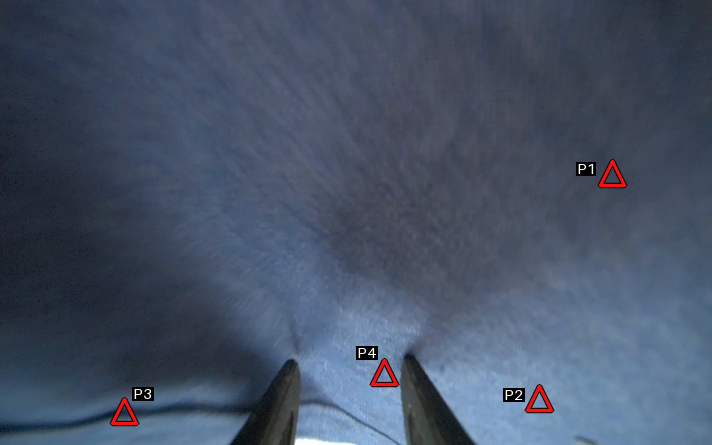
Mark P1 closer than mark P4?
yes
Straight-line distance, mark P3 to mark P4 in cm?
approx. 9.7 cm
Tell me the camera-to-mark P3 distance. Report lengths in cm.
approx. 9.1 cm
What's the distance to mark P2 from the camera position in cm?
approx. 8.9 cm
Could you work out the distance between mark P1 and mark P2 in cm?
approx. 8.3 cm
